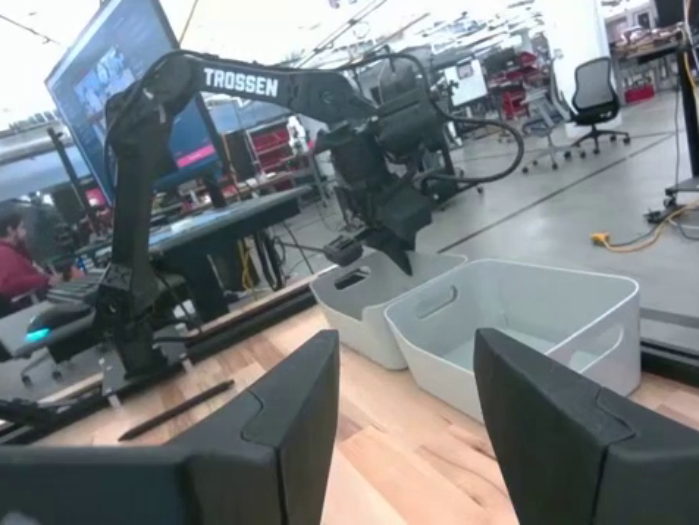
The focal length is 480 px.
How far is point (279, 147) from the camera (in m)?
4.703
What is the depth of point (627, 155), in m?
4.857
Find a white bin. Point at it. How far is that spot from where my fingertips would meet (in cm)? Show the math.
Where the fingertips would meet: at (408, 344), depth ≈ 10.9 cm
White bin: at (567, 311), depth ≈ 43.0 cm
Ahead = object depth - fingertip depth = 43.0 - 10.9 = 32.1 cm
Right of the fingertips ≈ 17.6 cm
Down from the fingertips ≈ 2.5 cm
Total distance = √(ahead² + right² + down²) = √(32.1² + 17.6² + 2.5²) = 36.7 cm
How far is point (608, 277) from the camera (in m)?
0.379
